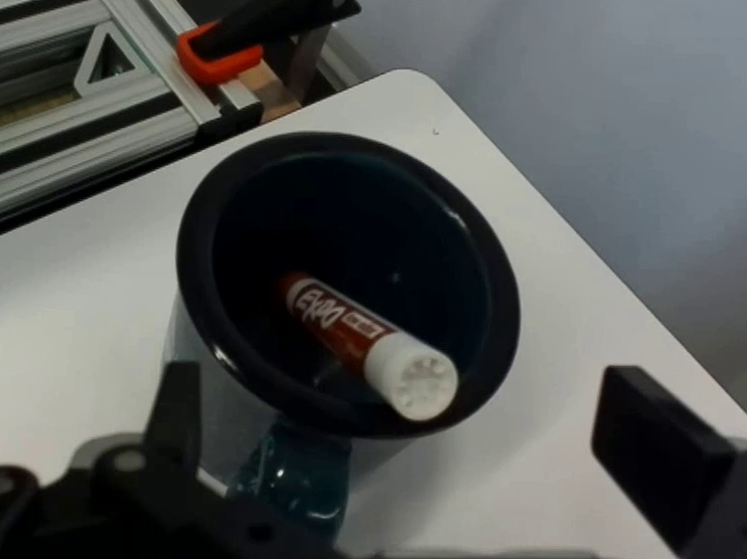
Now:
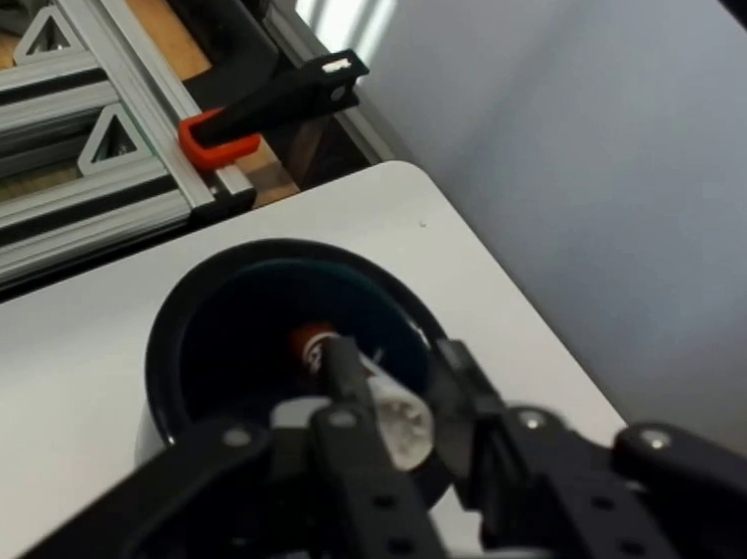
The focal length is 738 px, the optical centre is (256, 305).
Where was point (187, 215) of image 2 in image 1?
[194, 133]
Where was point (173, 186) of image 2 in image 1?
[177, 103]
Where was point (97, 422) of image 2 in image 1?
[119, 346]
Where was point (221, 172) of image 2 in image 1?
[225, 87]
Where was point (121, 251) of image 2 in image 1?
[126, 174]
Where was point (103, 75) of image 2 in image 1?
out of view
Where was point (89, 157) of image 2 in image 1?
[85, 77]
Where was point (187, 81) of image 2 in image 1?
out of view
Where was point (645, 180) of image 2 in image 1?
[635, 101]
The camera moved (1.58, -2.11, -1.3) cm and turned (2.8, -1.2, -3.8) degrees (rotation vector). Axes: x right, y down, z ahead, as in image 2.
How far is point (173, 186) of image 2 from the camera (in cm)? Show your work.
Same point in image 1: (177, 103)
Lens distortion: small
Without the rotation = (177, 103) rotated by (-2.8, 1.2, 3.8) degrees = (206, 137)
Shift in y = 137 - 186 = -49 px
Pixels from centre = 137 - 305 = -168 px
Depth = (focal length · move down - pixels from centre · move ahead) / shift = (738 · (-2.11) - (-168) · (-1.3)) / (-49) = (-1557.18 - 218.4) / (-49) = -1775.58 / (-49) = 36.2 cm
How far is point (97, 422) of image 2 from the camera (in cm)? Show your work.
Same point in image 1: (119, 346)
Lens distortion: small
Without the rotation = (119, 346) rotated by (-2.8, 1.2, 3.8) degrees = (131, 373)
Shift in y = 373 - 422 = -49 px
Pixels from centre = 373 - 305 = 68 px
Depth = (focal length · move down - pixels from centre · move ahead) / shift = (738 · (-2.11) - 68 · (-1.3)) / (-49) = (-1557.18 - (-88.4)) / (-49) = -1468.78 / (-49) = 30.0 cm
